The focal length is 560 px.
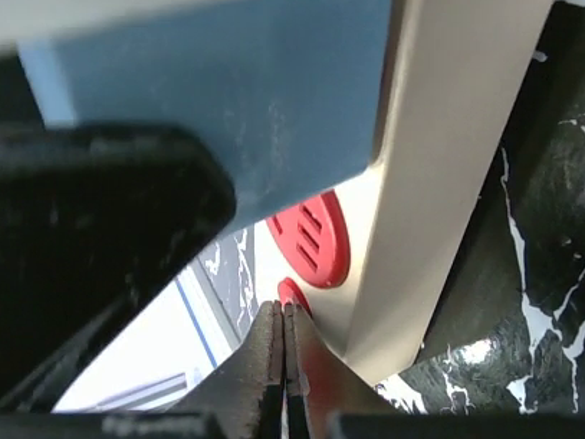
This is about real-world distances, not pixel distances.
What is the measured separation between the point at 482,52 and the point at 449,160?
0.068 feet

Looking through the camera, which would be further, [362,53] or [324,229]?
[324,229]

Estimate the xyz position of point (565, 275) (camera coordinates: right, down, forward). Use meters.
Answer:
(0.051, 0.011, 0.105)

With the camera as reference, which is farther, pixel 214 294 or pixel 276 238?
pixel 214 294

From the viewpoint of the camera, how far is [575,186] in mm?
98

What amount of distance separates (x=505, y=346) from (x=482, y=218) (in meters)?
0.03

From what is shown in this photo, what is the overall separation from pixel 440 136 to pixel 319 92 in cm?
2.9

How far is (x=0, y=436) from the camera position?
0.03 m

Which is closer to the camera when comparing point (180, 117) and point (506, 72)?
point (180, 117)

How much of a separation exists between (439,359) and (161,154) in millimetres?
117

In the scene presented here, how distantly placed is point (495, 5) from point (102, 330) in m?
0.07

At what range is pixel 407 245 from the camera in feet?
0.37

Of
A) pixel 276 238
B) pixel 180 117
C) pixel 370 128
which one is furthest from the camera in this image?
pixel 276 238

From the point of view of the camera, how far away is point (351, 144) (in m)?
0.08

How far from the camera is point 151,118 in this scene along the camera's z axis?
6.0 centimetres

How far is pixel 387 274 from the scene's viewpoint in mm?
115

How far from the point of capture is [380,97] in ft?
0.28

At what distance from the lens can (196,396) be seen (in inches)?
3.32

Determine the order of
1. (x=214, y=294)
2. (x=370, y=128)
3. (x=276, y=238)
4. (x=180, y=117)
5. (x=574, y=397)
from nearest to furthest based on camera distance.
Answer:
1. (x=180, y=117)
2. (x=370, y=128)
3. (x=574, y=397)
4. (x=276, y=238)
5. (x=214, y=294)

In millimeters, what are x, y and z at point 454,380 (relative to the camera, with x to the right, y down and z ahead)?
(43, 43, 148)

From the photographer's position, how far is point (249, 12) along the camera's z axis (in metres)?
0.06

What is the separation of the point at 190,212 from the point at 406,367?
11.3 cm

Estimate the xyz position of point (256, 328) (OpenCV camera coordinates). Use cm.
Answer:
(-0.8, 2.3, 11.9)
